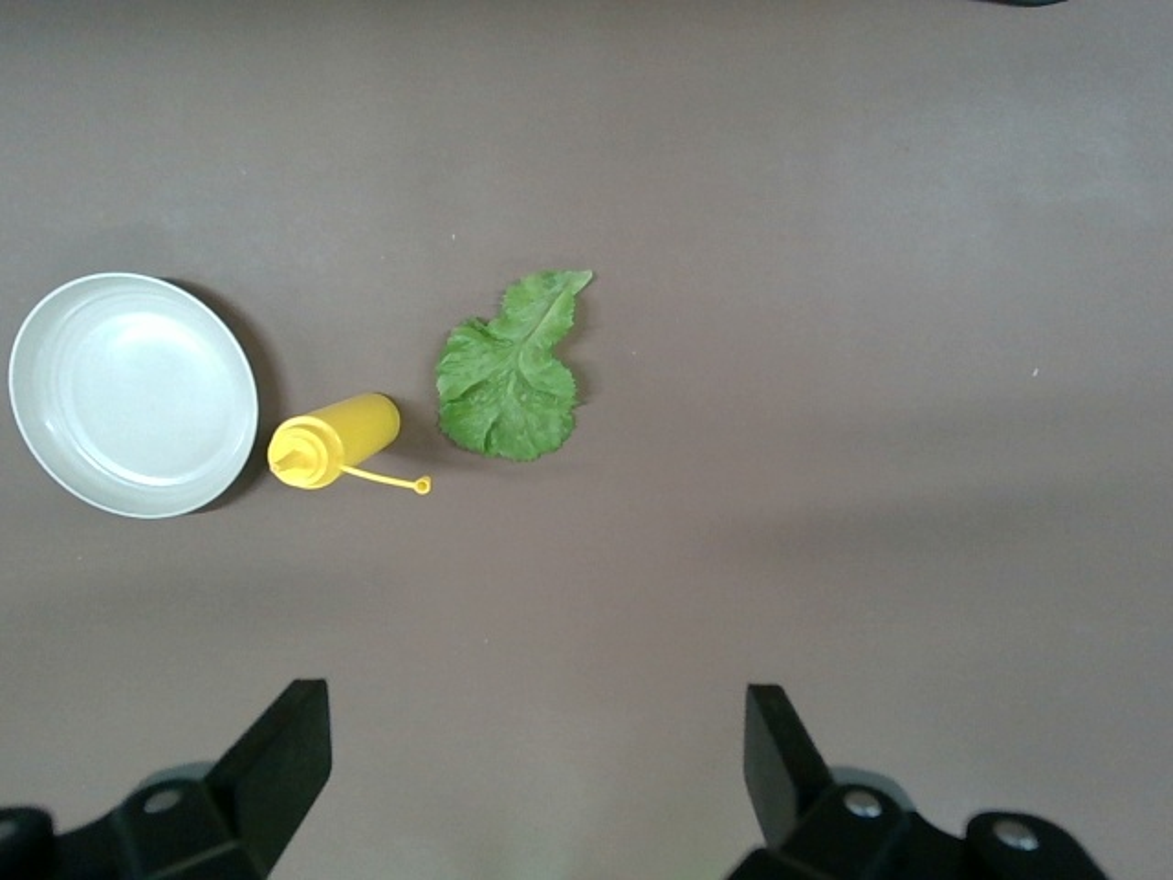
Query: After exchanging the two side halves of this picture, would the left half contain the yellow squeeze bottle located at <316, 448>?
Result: No
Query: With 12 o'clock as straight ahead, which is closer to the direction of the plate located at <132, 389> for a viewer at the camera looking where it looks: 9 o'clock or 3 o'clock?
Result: 9 o'clock
